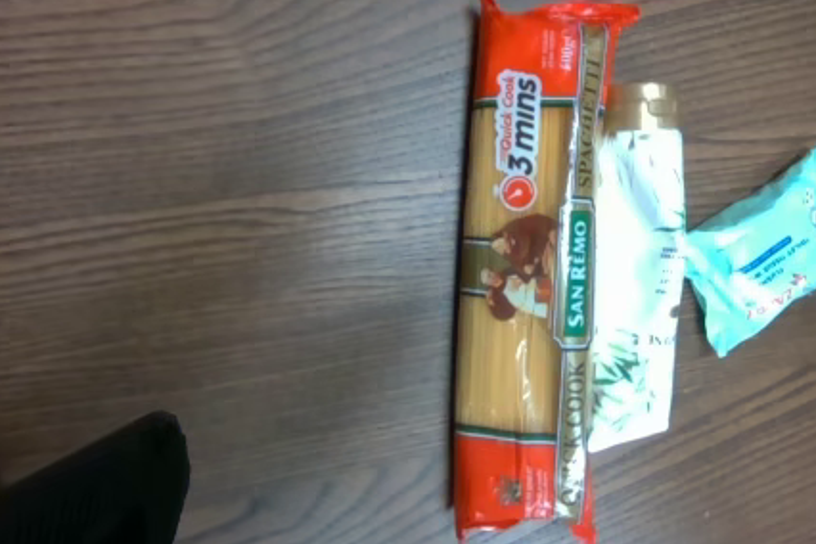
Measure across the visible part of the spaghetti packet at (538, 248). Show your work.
Actual size ≈ 28.4 cm
Endpoints: (517, 524), (558, 5)
Size in the image = √((558 - 517)² + (524 - 5)²) = 521 px
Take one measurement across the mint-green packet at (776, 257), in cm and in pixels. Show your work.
Actual size ≈ 6.9 cm
Endpoints: (740, 203), (801, 295)
Size in the image = √((801 - 740)² + (295 - 203)²) = 110 px
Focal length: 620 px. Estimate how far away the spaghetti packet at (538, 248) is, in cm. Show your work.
Depth = focal length · actual size / size in the image = 620 · 28.4 / 521 = 33.8 cm
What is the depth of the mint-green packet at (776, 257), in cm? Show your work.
Depth = focal length · actual size / size in the image = 620 · 6.9 / 110 = 38.9 cm
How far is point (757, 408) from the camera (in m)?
0.414
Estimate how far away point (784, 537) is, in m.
0.419
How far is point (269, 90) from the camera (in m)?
0.340
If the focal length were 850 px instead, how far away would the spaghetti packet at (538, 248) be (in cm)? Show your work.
Depth = focal length · actual size / size in the image = 850 · 28.4 / 521 = 46.3 cm
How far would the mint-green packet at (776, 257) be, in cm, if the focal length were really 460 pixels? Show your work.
Depth = focal length · actual size / size in the image = 460 · 6.9 / 110 = 28.9 cm
